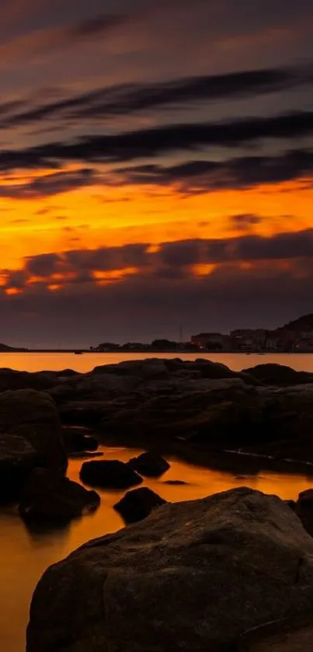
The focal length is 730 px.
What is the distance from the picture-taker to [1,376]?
37938 mm

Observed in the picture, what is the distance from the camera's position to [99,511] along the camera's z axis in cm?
1614

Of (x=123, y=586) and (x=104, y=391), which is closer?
(x=123, y=586)

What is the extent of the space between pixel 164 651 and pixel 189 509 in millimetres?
2120

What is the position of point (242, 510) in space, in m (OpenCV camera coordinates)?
(0.90, 1.93, 7.62)

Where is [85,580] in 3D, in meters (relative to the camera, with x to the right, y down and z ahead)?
(-0.67, 2.41, 6.92)

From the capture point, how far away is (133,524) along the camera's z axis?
845cm

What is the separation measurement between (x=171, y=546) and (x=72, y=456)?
18.5 meters

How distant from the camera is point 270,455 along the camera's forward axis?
26.5 m

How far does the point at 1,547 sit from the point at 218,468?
451 inches

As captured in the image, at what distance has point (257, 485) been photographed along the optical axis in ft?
69.5

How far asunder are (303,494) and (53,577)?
871cm

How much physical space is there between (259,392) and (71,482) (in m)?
17.5

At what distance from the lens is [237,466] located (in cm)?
2464

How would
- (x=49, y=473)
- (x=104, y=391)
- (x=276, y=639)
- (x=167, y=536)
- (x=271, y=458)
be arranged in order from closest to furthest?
(x=276, y=639) < (x=167, y=536) < (x=49, y=473) < (x=271, y=458) < (x=104, y=391)

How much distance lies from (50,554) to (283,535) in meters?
7.10

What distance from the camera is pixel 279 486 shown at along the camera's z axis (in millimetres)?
21062

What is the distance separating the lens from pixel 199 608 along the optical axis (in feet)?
21.3

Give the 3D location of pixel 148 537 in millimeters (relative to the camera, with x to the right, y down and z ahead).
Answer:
(-82, 2239, 7734)

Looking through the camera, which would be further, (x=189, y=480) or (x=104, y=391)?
(x=104, y=391)

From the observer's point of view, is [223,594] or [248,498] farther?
[248,498]

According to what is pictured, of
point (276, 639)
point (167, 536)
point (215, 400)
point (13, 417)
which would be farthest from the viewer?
point (215, 400)

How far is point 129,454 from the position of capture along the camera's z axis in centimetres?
2709
